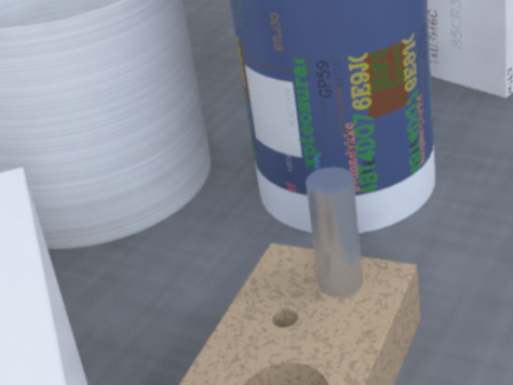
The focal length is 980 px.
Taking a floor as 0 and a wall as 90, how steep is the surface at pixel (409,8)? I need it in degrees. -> 90
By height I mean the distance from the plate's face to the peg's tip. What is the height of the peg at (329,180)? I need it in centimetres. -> 3.4
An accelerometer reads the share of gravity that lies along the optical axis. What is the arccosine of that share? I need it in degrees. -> 56
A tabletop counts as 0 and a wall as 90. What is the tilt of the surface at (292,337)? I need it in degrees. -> 0
